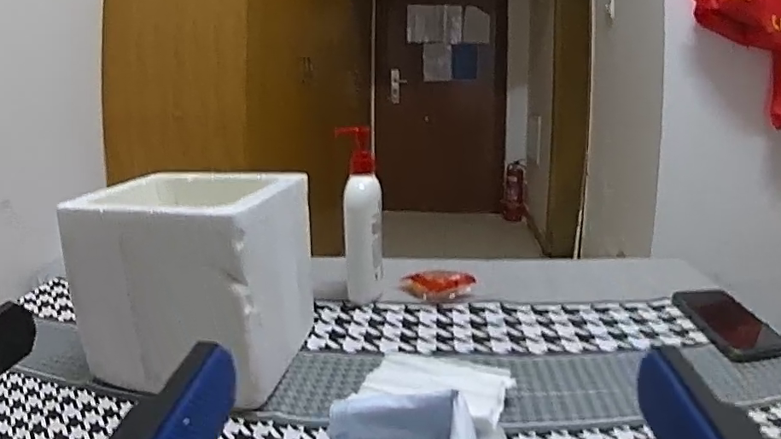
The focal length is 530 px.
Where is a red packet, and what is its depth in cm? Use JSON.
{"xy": [440, 283], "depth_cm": 59.9}
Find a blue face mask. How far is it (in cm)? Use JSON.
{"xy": [401, 419], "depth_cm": 32.4}
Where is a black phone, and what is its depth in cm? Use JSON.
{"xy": [730, 325], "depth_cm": 47.8}
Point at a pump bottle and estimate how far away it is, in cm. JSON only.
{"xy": [364, 240], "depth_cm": 57.1}
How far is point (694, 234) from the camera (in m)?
1.467
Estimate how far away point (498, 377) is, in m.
0.390
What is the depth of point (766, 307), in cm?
150.4
